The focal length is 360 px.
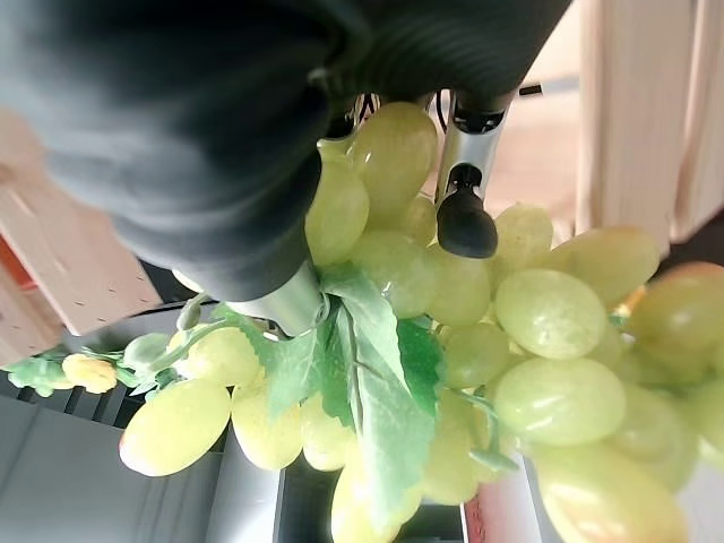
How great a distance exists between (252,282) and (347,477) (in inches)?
4.09

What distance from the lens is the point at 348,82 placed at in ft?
0.266

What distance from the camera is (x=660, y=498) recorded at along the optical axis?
95mm

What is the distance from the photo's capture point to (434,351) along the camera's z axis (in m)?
0.112

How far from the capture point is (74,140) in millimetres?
49

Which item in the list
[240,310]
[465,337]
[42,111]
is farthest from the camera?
[465,337]

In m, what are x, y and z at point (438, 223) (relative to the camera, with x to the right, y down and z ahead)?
(0.030, -0.021, 0.116)

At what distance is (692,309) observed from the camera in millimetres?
114

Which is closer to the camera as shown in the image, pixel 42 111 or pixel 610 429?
pixel 42 111

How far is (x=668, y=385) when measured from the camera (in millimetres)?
122

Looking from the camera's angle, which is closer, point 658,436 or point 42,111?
point 42,111

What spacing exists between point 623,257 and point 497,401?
64 millimetres

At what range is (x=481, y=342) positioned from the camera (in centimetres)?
12.1

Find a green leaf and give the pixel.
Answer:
[373,375]

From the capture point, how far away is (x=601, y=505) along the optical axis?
0.094m

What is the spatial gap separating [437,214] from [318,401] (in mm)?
77

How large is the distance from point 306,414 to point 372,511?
0.039 meters

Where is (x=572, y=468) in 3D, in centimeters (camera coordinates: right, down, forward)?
(6.3, 5.0, 10.0)
